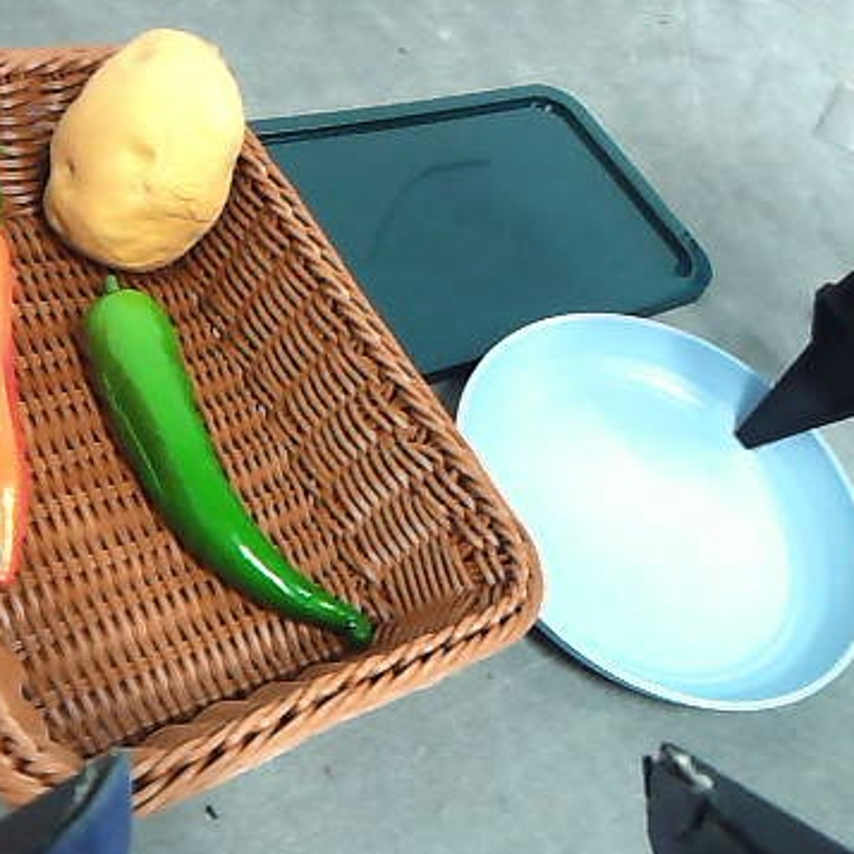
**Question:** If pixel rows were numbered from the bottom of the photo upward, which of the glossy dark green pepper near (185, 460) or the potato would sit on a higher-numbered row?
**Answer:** The potato.

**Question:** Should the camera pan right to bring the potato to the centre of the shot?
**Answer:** No.

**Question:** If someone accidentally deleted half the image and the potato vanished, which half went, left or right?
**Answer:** Left.

